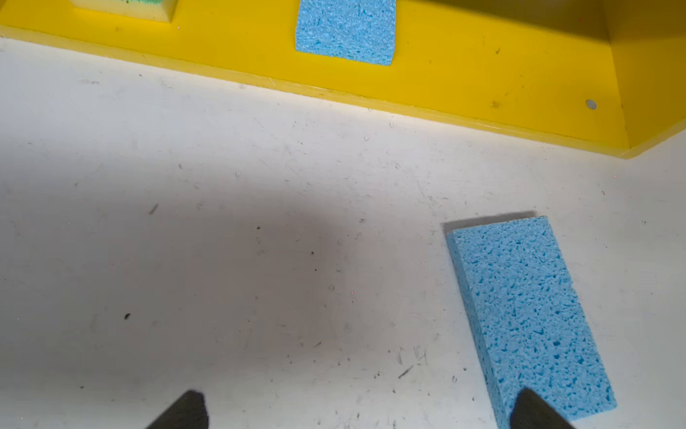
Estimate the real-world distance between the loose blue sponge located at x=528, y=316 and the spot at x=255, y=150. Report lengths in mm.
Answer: Approximately 213 millimeters.
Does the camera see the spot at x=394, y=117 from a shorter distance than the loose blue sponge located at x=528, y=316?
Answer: No.
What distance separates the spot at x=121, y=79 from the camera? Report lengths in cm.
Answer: It's about 24.8 centimeters away.
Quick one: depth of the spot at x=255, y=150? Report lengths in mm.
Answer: Around 241 millimeters.
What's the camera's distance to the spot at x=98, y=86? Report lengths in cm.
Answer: I'd say 24.4 centimeters.
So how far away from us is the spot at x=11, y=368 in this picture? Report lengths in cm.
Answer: I'd say 18.6 centimeters.
